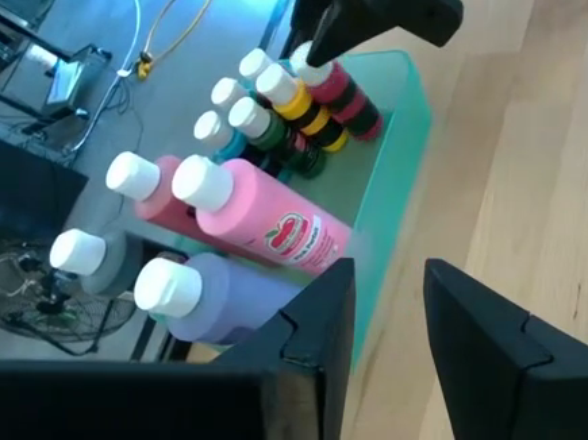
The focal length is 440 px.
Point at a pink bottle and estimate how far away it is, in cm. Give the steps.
Position in the image: (254, 215)
Edge pixels: (238, 245), (278, 182)
Size in the image = sqrt((278 - 238)**2 + (245 - 182)**2) = 75 px
Actual size ~ 4.5 cm
Depth = focal length * actual size / size in the image = 440 * 4.5 / 75 = 26.4 cm
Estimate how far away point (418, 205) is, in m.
0.35
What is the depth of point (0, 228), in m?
2.25
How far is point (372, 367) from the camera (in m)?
0.32
